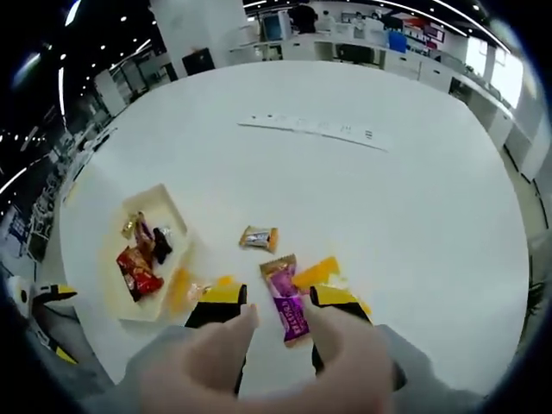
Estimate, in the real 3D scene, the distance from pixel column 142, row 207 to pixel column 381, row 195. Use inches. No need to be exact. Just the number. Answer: 14
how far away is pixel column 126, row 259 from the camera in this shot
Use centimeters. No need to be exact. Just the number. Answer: 18
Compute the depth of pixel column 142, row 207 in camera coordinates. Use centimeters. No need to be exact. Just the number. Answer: 24
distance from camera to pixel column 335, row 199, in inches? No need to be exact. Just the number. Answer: 9
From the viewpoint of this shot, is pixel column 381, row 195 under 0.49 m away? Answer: yes
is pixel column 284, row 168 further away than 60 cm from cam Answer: no
